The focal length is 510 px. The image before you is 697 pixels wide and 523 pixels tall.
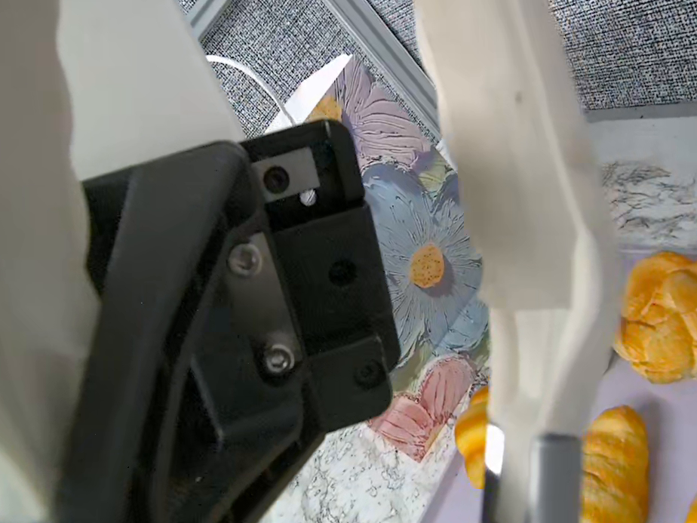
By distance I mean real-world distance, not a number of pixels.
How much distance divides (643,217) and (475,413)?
0.23 meters

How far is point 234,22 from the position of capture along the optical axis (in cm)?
77.5

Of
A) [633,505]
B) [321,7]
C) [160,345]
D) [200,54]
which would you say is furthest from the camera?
[321,7]

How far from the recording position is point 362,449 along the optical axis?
0.54 metres

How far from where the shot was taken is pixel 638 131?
1.687 ft

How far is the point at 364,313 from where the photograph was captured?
12.7cm

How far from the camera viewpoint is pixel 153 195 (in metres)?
0.09

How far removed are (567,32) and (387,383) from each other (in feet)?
1.86

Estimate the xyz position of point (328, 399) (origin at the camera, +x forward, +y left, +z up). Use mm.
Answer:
(121, 5, -31)

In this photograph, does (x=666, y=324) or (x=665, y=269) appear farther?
(x=665, y=269)

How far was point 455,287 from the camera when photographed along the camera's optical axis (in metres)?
0.45

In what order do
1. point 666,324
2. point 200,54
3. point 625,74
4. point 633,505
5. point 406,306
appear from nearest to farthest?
point 200,54 → point 633,505 → point 666,324 → point 406,306 → point 625,74

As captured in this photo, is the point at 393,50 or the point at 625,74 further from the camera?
the point at 393,50

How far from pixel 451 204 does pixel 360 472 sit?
278 millimetres

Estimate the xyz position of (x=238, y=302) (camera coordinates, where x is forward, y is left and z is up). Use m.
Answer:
(0.103, 0.022, -0.008)

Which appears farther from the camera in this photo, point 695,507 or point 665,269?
point 665,269

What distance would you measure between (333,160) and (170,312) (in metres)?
0.07

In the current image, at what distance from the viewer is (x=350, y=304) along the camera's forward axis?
0.12 m

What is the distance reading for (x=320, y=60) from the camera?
832 mm

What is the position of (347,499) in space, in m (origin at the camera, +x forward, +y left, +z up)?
(0.513, 0.002, -0.230)

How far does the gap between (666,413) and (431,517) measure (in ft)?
0.65

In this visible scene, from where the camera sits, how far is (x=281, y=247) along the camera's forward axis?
0.12 meters

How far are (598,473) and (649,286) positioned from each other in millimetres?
124
